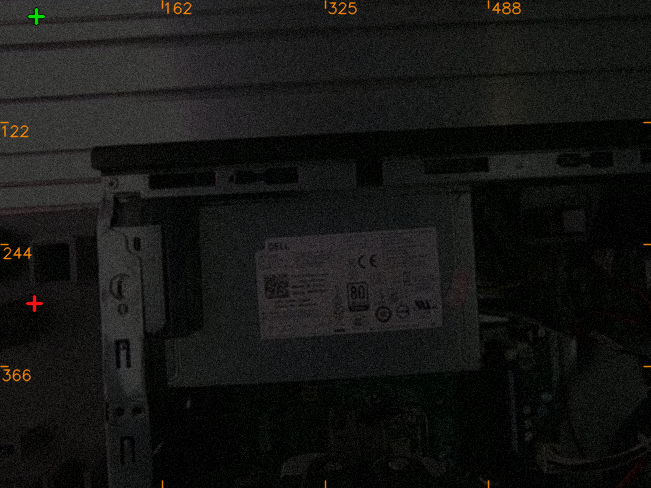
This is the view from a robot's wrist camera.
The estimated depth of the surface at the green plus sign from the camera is 37.4 cm.
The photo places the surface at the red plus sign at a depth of 37.1 cm.
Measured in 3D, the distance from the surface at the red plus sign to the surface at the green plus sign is 20.7 cm.
